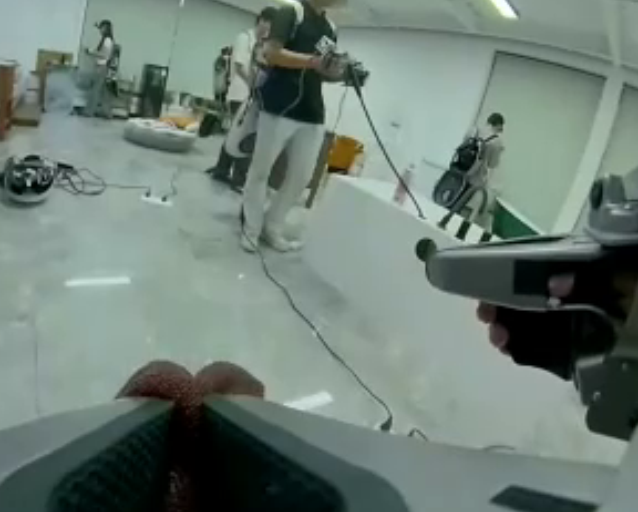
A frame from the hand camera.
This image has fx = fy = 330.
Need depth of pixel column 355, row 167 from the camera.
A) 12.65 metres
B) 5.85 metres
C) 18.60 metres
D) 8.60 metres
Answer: B
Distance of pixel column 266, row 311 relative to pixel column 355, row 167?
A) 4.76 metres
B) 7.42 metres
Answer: A
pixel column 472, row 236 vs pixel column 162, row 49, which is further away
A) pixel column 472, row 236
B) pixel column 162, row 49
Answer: B
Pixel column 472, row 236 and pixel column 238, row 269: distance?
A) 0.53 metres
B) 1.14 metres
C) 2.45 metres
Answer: B
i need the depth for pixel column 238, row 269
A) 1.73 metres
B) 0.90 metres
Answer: A
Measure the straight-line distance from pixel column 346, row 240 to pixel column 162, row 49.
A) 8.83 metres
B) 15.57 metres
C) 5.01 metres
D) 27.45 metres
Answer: C
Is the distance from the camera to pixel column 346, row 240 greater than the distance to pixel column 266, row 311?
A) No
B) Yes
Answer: B
